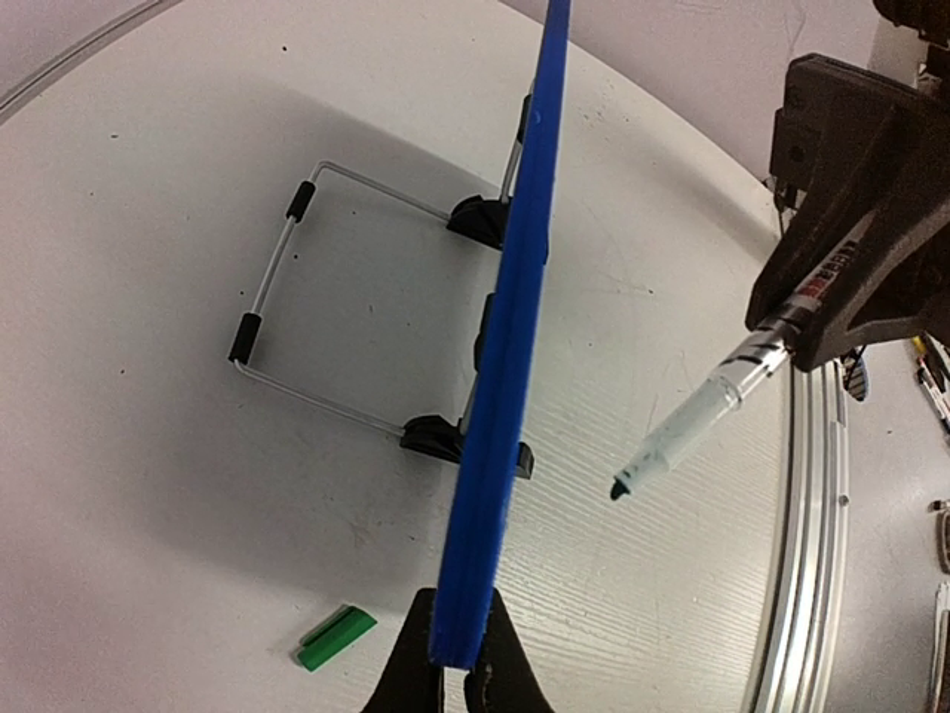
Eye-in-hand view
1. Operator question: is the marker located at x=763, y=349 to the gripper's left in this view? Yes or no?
no
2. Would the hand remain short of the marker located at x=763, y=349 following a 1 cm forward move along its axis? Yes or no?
yes
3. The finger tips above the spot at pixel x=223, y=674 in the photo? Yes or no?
yes
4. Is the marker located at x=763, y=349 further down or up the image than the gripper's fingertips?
up
